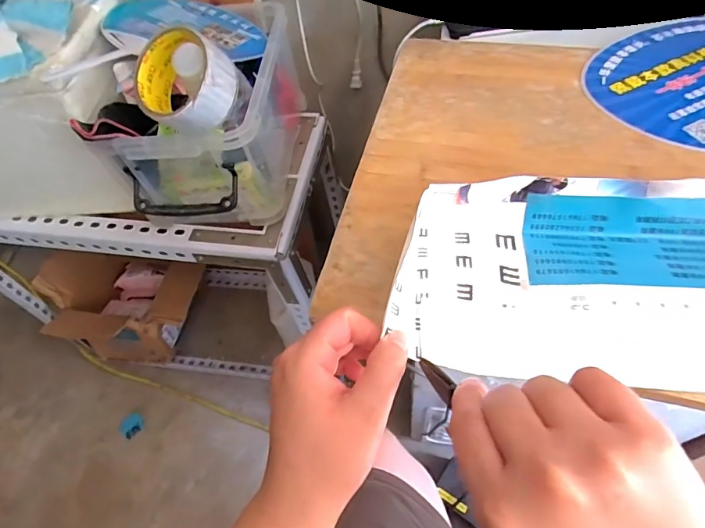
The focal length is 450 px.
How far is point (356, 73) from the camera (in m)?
0.730
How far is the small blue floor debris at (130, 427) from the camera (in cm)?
99.3
